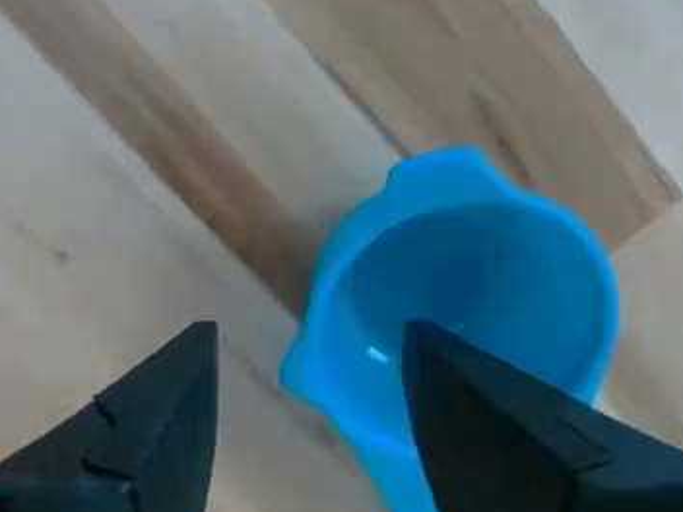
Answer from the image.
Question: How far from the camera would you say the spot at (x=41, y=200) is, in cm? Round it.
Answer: Looks like 14 centimeters.

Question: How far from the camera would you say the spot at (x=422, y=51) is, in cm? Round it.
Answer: Looks like 14 centimeters.

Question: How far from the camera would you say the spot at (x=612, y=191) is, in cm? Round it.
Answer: Looks like 16 centimeters.

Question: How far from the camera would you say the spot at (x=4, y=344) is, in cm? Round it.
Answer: Looks like 15 centimeters.

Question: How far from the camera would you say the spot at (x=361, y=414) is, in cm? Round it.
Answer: Looks like 13 centimeters.

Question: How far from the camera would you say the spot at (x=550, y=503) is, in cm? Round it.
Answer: Looks like 7 centimeters.

